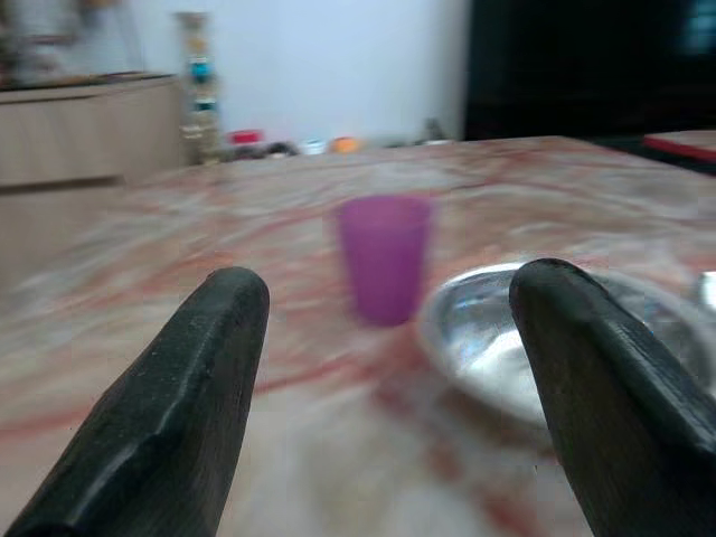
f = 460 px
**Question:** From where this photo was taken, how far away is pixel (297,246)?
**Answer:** Maybe 44.2 centimeters.

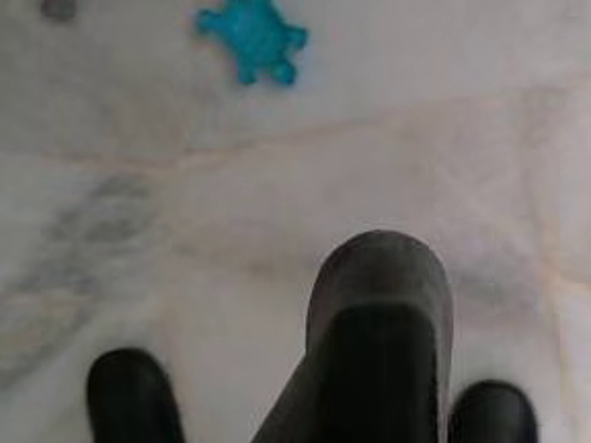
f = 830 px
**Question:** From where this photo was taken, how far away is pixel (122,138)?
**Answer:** Maybe 68.1 centimeters.

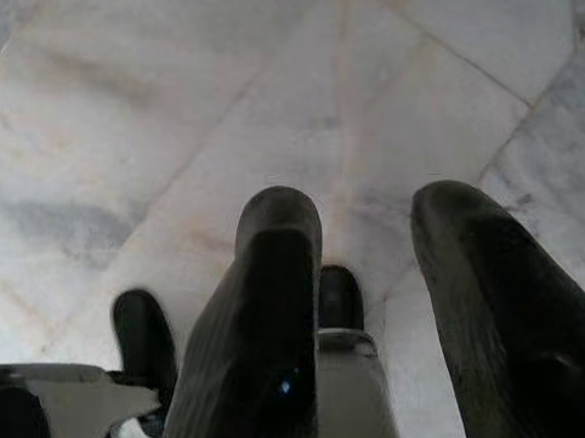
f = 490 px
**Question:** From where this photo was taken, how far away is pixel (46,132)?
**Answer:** Maybe 67.8 centimeters.

